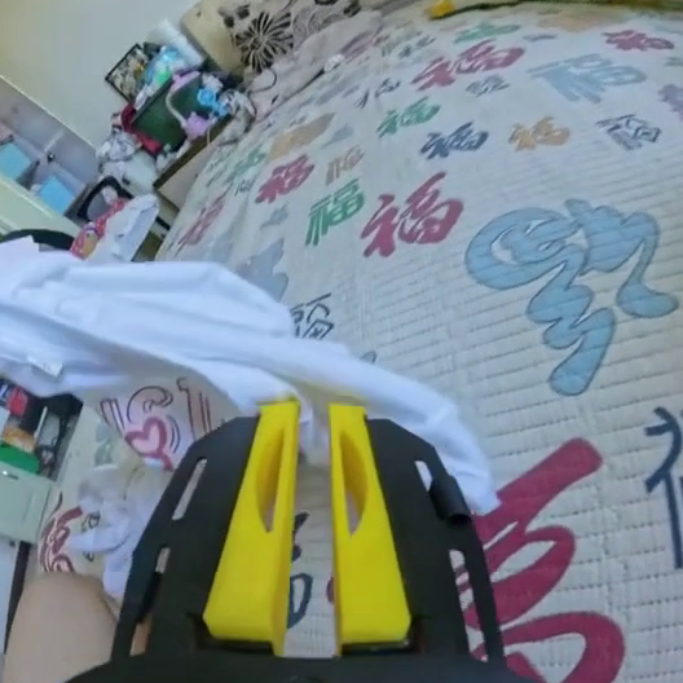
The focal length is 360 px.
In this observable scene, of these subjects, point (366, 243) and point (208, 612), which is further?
point (366, 243)

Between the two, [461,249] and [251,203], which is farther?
[251,203]

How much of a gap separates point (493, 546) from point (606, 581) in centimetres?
7.3

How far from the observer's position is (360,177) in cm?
51.8

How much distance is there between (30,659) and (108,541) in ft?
0.67

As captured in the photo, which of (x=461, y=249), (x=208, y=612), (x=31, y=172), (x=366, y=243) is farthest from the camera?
(x=31, y=172)

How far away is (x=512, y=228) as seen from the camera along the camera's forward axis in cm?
31.3

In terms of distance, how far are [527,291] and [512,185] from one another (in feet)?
0.47

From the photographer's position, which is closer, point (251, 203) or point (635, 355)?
point (635, 355)

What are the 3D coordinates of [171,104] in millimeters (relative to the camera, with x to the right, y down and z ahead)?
(-878, -1344, 1677)

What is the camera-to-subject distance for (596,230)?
0.863 ft

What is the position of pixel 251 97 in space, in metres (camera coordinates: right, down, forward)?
(-0.353, -1.056, 1.373)

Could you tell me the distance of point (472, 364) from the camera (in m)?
0.26

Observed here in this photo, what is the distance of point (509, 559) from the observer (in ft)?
0.58

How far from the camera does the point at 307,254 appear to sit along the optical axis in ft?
1.57

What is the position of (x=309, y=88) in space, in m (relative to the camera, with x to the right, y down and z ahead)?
(-0.089, -0.862, 1.099)

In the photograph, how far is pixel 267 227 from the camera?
0.60 m

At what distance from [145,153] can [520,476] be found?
8.100 feet

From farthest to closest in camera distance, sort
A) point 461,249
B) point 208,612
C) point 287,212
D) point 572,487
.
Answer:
point 287,212, point 461,249, point 572,487, point 208,612

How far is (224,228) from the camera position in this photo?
735 millimetres

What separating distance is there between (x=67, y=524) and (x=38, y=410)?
2.25 m

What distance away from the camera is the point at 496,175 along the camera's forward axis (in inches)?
14.32

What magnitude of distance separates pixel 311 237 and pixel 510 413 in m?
0.36
